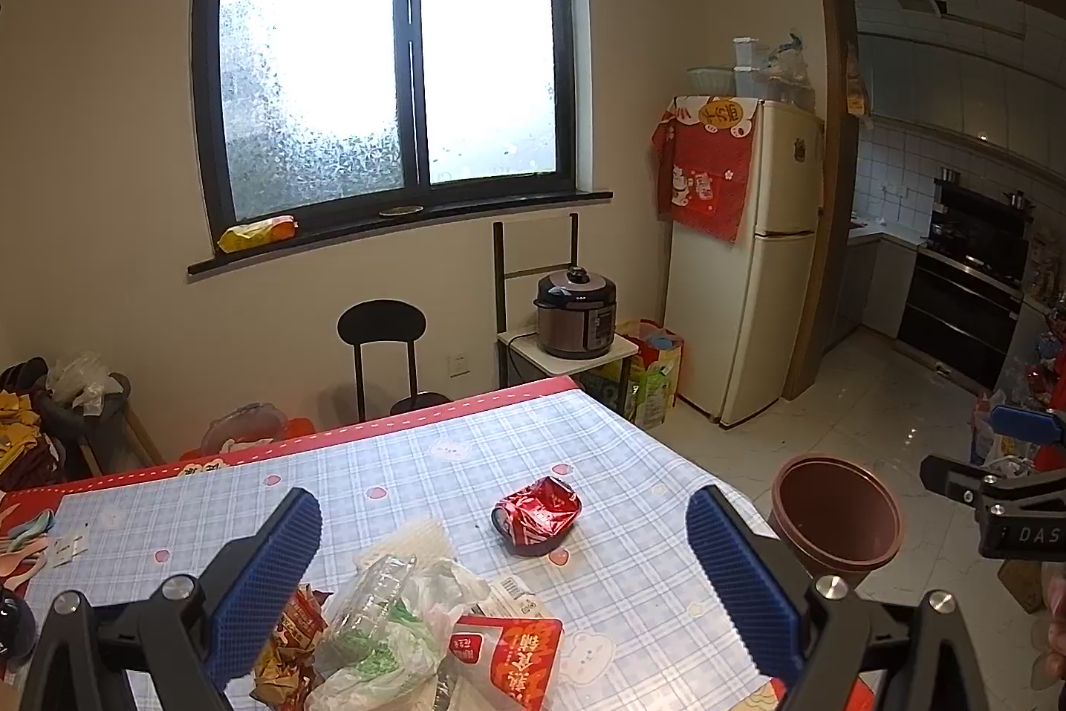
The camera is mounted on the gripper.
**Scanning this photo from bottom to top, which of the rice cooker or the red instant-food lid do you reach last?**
the rice cooker

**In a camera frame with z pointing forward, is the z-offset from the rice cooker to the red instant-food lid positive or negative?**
negative

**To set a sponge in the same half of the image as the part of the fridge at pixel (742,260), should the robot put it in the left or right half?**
right

